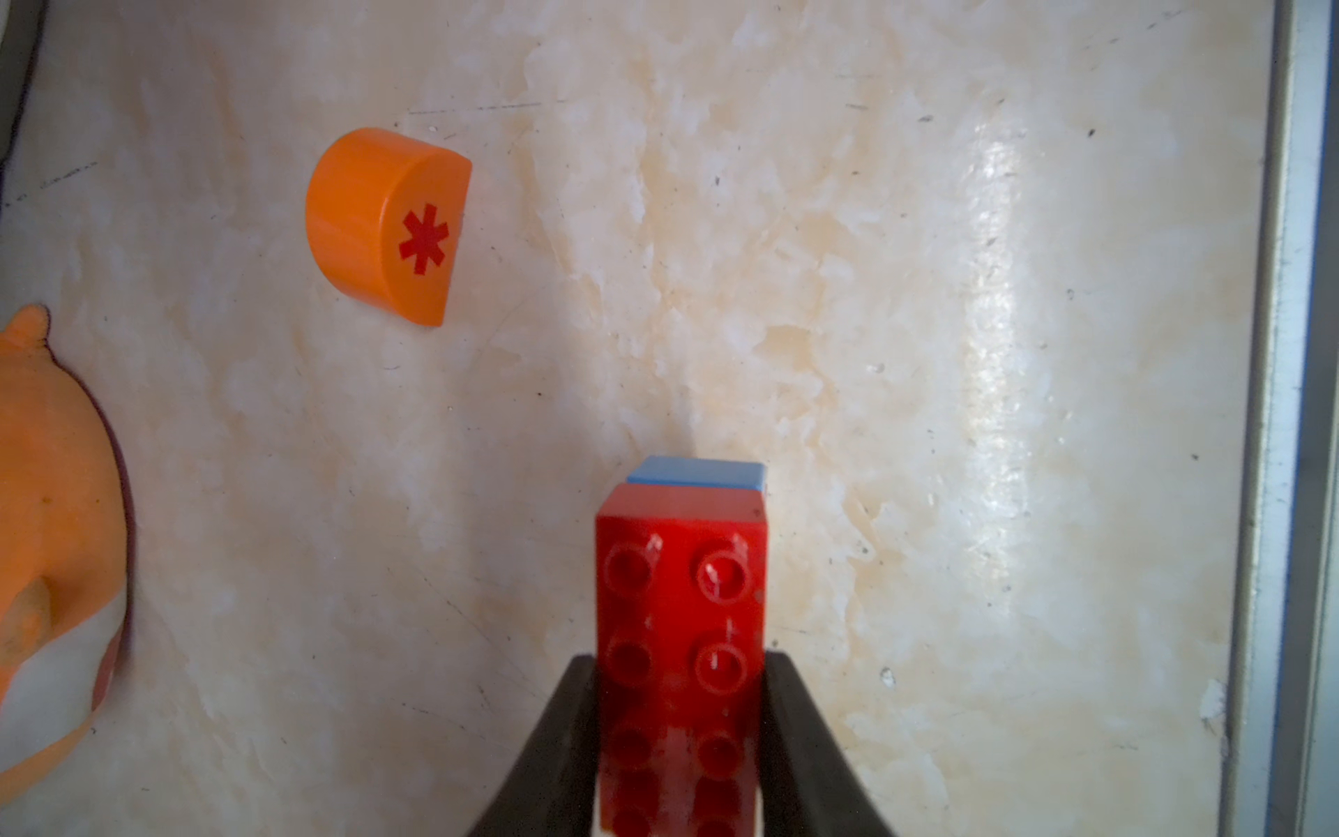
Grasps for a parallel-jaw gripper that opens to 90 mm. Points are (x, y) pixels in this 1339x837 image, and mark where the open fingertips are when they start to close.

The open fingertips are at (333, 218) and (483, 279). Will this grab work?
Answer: Yes

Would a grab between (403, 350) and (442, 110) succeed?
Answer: Yes

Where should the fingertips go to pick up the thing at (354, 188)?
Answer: [[398, 347], [441, 110]]

